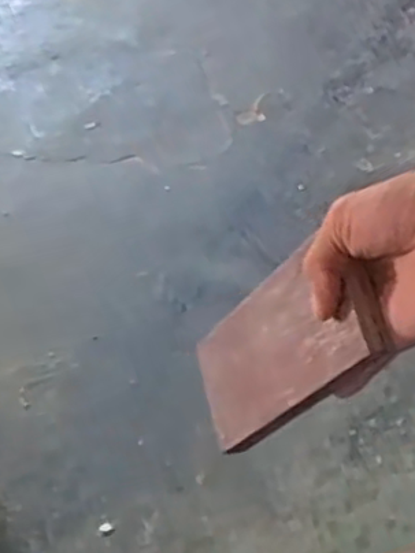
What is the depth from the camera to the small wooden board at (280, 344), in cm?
50.0
